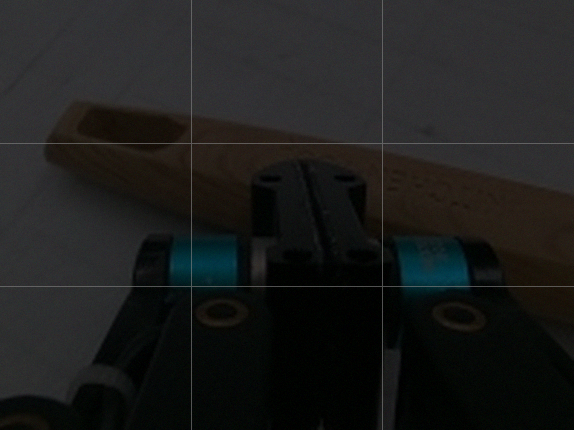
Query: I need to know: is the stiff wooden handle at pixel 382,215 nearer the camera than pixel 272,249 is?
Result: no
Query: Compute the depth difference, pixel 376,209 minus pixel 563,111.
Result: -3.6 centimeters
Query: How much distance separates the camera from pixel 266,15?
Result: 15.1 centimeters
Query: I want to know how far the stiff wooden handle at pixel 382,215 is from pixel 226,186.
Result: 2.5 centimeters
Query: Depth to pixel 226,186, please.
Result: 10.1 centimeters
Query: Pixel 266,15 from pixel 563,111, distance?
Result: 7.1 centimeters
